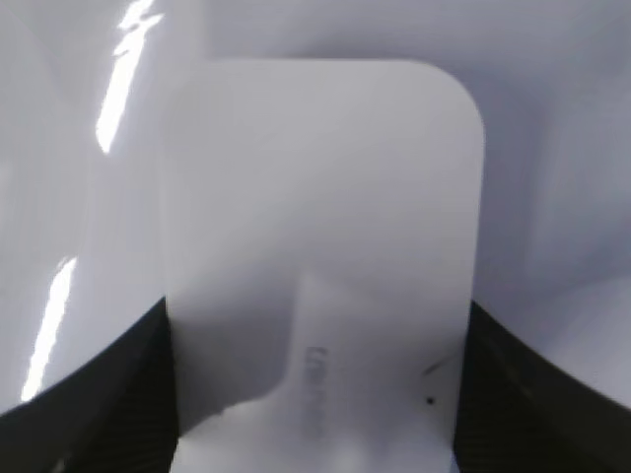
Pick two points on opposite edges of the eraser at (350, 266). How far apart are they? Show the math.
True span ≈ 6.1 cm
Edge pixels: (168, 266), (473, 266)
Apparent span = 473 − 168 = 305 px
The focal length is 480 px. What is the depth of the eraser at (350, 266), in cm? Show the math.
Depth = focal length × true span ÷ apparent span = 480 × 6.1 ÷ 305 = 9.6 cm
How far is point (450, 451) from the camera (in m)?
0.107
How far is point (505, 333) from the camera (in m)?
0.093
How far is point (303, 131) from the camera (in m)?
0.090
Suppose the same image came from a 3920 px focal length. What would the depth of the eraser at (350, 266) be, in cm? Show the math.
Depth = focal length × true span ÷ apparent span = 3920 × 6.1 ÷ 305 = 78.4 cm
